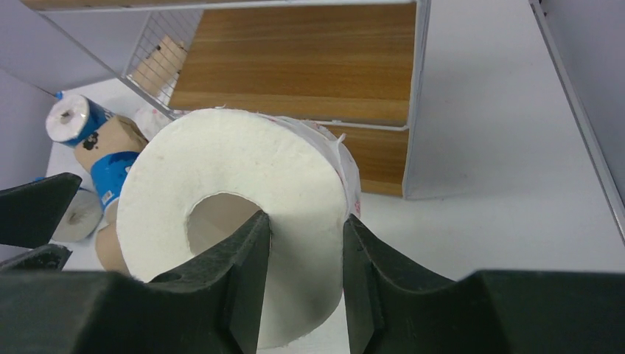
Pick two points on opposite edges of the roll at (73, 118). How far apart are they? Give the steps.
Physical size: about 11.0 cm
Edge pixels: (51, 137), (93, 102)
Apparent size = sqrt((93 - 51)^2 + (137 - 102)^2) = 55 px
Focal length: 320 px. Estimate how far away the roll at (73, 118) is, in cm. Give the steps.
Depth = focal length * physical size / apparent size = 320 * 11.0 / 55 = 64.0 cm
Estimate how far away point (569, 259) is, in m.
0.445
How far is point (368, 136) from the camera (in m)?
0.570
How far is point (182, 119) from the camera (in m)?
0.135
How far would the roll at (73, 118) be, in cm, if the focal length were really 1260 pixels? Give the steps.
Depth = focal length * physical size / apparent size = 1260 * 11.0 / 55 = 252.0 cm
